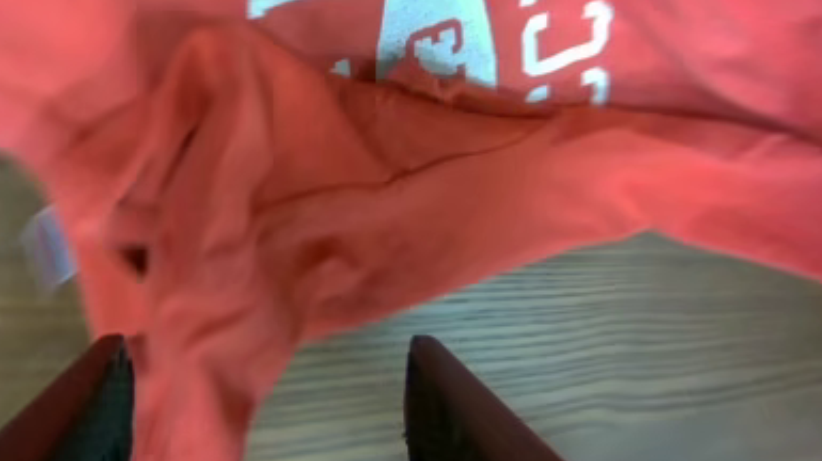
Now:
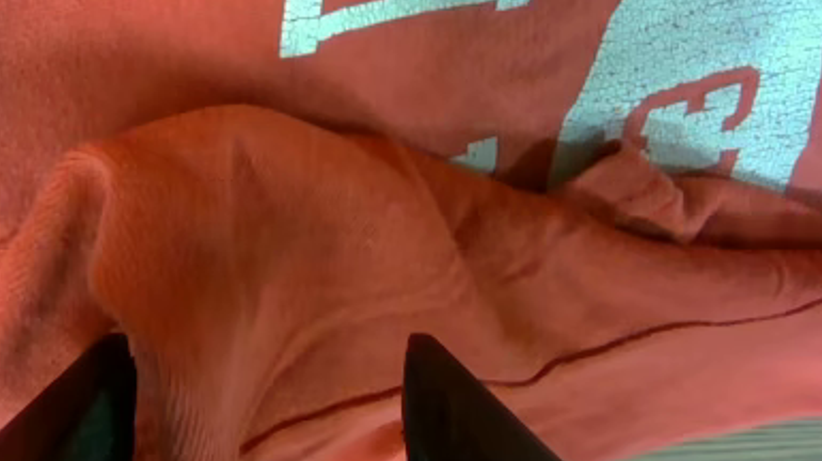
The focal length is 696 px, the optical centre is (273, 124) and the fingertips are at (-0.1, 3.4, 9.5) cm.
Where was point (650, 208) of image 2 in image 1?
[423, 85]
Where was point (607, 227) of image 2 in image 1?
[405, 96]
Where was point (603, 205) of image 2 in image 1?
[402, 86]
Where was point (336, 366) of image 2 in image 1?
[293, 175]
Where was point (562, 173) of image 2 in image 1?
[381, 74]
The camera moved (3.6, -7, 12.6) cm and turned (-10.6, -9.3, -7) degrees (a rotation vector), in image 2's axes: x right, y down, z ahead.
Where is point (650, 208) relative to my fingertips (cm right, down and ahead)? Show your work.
Match in image 1: (423, 85)
Lens distortion: small
Corrected for the turn = (423, 85) rotated by (10.6, 9.3, 7) degrees = (565, -25)
Shift in y = -25 − 208 = -233 px
Pixels from centre = -25 − 124 = -149 px
Depth = (focal length × move down − pixels from centre × move ahead) ÷ shift = (696 × (-7) − (-149) × 12.6) ÷ (-233) = (-4872 − (-1877.4)) ÷ (-233) = -2994.6 ÷ (-233) = 12.9 cm
Right of the camera = (x − centre x) × depth ÷ focal length = (650 − 273) × 12.9 ÷ 696 = 7.0 cm
Down from the camera = (y − centre y) × depth ÷ focal length = (208 − 124) × 12.9 ÷ 696 = 1.6 cm
Offset = (right, down, depth) − fingertips = (7.0, 1.6, 12.9) − (-0.1, 3.4, 9.5) = (7.1, -1.8, 3.4) cm
If I closed now, would that point be between the fingertips? no
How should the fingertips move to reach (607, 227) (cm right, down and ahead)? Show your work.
Match in image 1: (405, 96)
Lens distortion: small
Corrected for the turn = (405, 96) rotated by (10.6, 9.3, 7) degrees = (542, -15)
Shift in y = -15 − 227 = -242 px
Pixels from centre = -15 − 124 = -139 px
Depth = (focal length × move down − pixels from centre × move ahead) ÷ shift = (696 × (-7) − (-139) × 12.6) ÷ (-242) = (-4872 − (-1751.4)) ÷ (-242) = -3120.6 ÷ (-242) = 12.9 cm
Right of the camera = (x − centre x) × depth ÷ focal length = (607 − 273) × 12.9 ÷ 696 = 6.2 cm
Down from the camera = (y − centre y) × depth ÷ focal length = (227 − 124) × 12.9 ÷ 696 = 1.9 cm
Offset = (right, down, depth) − fingertips = (6.2, 1.9, 12.9) − (-0.1, 3.4, 9.5) = (6.3, -1.5, 3.4) cm
If I closed now, would that point be between the fingertips? no
